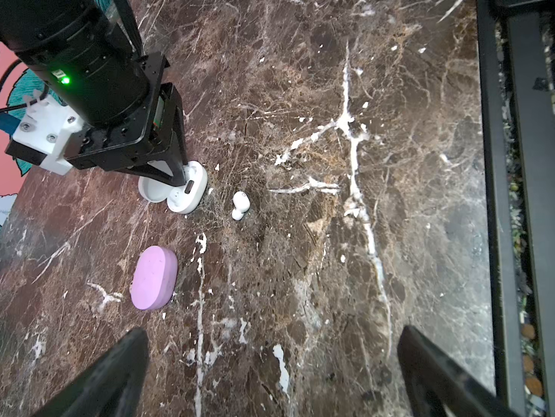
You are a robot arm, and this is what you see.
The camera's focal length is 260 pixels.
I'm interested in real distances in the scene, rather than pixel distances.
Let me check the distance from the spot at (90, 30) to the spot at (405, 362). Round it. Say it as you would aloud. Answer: Twenty-two centimetres.
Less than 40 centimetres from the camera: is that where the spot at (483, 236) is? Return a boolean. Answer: True
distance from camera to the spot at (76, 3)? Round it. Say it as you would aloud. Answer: Fourteen centimetres.
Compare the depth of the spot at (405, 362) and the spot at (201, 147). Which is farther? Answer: The spot at (201, 147).
